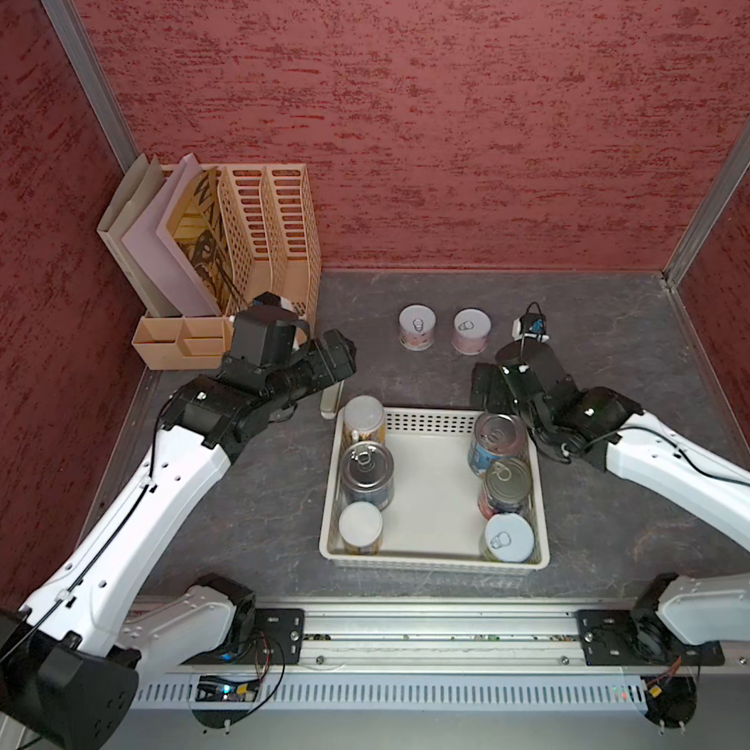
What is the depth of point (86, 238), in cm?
90.0
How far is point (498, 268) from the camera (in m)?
1.267
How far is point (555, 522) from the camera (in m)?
0.866
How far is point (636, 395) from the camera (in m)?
1.025
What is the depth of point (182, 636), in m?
0.547
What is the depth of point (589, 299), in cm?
118.8
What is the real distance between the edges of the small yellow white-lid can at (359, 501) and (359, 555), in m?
0.079
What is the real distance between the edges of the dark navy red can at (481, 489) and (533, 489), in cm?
8.1
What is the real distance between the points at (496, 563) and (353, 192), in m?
0.758
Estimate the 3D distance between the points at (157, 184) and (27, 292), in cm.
31.7
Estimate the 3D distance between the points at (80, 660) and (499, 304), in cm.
96.9
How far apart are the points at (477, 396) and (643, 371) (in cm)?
49.3
